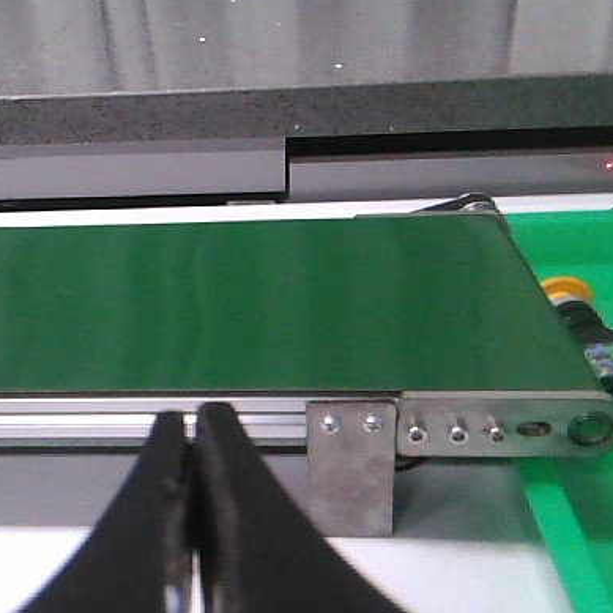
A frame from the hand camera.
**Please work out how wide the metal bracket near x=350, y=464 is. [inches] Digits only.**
1.3

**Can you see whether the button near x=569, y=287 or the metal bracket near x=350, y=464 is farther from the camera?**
button

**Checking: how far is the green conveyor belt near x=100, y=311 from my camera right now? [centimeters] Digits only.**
35.3

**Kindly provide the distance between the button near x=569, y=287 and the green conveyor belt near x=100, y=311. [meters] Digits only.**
0.237

